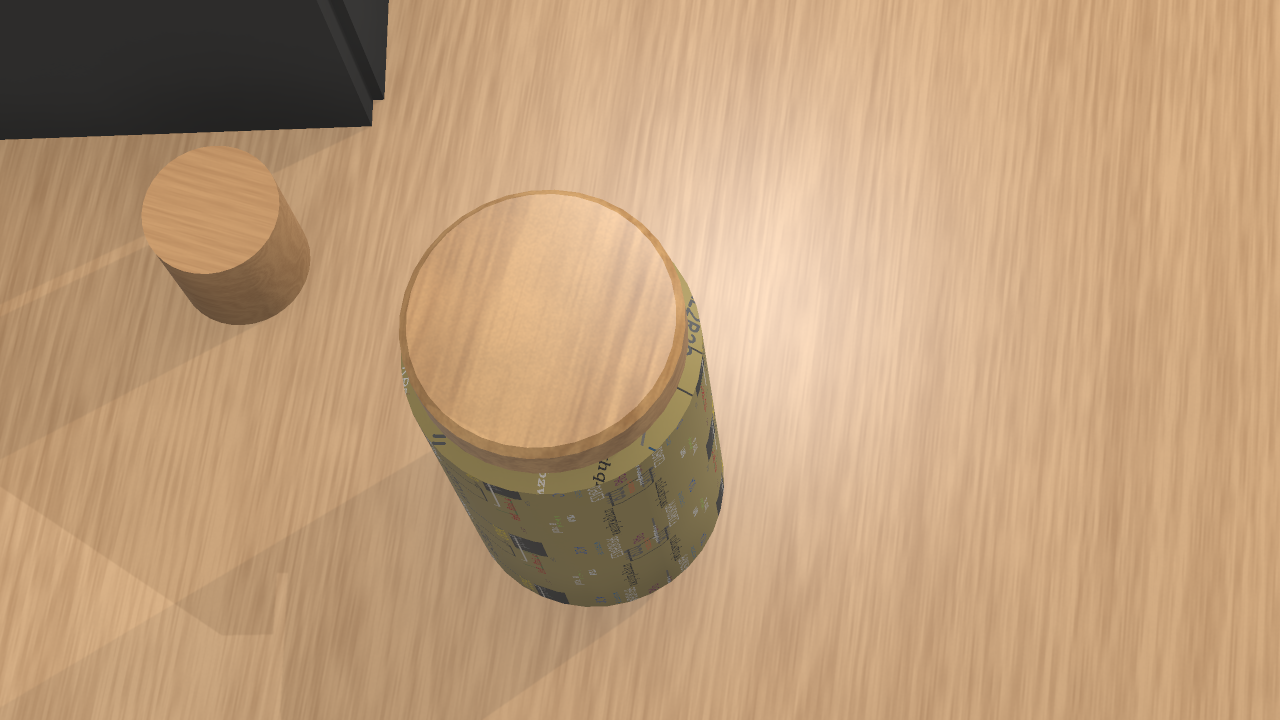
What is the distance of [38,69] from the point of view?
65.1 centimetres

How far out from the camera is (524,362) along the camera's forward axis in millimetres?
510

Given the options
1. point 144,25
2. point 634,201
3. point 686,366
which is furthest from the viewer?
point 634,201

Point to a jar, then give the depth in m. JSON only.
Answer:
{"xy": [566, 394], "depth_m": 0.507}

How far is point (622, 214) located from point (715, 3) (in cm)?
18.7

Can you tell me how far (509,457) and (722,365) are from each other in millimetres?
155

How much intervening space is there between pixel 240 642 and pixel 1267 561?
11.32 inches

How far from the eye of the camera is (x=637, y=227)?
0.52m

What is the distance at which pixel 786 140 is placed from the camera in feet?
2.21

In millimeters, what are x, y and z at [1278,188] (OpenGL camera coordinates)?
(187, 50, -654)

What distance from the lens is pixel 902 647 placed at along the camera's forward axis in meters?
0.62

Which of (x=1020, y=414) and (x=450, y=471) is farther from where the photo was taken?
(x=1020, y=414)

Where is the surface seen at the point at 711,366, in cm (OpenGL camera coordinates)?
(2.1, -0.2, -65.0)

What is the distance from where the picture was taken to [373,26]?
0.67 metres

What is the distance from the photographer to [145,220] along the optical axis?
63.6 centimetres

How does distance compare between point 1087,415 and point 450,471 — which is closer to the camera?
point 450,471

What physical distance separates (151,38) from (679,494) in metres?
0.21

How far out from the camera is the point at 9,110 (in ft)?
2.22
